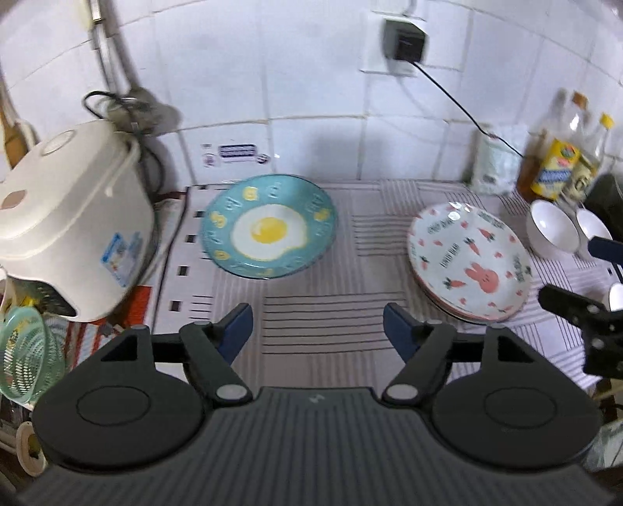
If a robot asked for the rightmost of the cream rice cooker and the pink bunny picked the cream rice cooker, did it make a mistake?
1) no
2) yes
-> 2
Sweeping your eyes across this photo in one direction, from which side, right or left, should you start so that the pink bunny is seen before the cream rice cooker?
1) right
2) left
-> 1
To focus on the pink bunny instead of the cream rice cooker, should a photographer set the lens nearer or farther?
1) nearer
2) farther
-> 2
